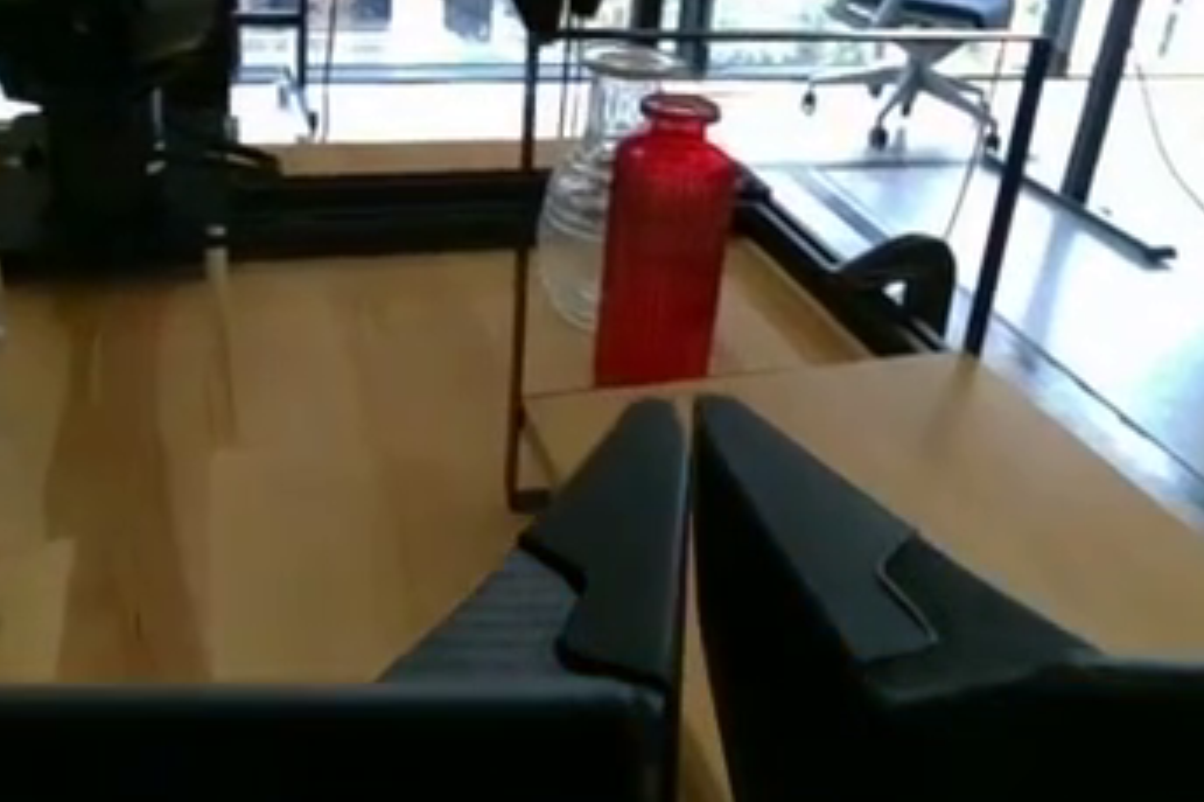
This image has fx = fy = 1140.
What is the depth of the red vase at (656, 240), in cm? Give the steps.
True size ≈ 5.1 cm
Endpoints: (605, 234), (723, 249)
Apparent size = √((723 - 605)² + (249 - 234)²) = 119 px
Depth = focal length · true size / apparent size = 1140 · 5.1 / 119 = 48.9 cm
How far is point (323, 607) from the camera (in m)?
0.38
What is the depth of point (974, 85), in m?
3.88
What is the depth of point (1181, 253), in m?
3.10
